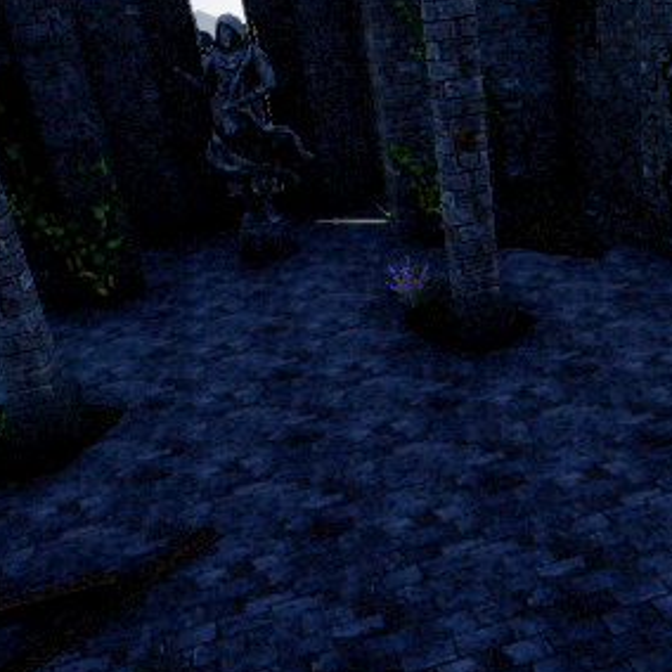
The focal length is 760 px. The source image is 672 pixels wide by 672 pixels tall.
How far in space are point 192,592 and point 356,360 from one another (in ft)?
12.5

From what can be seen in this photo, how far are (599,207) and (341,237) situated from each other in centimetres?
463

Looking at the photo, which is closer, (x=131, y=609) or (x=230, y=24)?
(x=131, y=609)

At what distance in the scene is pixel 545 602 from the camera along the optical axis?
5182mm

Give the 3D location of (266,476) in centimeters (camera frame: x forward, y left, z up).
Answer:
(717, 62, -128)

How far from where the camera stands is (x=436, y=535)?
5.99m

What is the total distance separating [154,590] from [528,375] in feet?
14.1

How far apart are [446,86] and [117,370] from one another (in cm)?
549

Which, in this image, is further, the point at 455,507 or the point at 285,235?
the point at 285,235

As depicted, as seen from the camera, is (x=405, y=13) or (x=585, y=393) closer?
(x=585, y=393)

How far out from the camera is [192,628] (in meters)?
5.58

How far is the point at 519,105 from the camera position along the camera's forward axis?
1275 centimetres

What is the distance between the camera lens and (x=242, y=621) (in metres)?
5.55

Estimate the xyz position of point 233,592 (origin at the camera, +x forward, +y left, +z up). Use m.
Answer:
(5.84, 0.74, -1.89)

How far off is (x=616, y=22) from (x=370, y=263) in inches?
206

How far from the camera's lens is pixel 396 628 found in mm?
5223

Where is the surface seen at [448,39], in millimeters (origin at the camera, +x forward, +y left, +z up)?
(7524, -1169, 3061)

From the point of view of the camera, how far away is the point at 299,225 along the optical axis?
15.2m

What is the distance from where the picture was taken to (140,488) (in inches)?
290

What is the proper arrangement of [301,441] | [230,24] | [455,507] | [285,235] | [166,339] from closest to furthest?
[455,507], [301,441], [166,339], [230,24], [285,235]

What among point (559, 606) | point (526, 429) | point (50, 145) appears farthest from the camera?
point (50, 145)

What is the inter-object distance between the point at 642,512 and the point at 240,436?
3.97m

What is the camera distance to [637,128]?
35.3ft
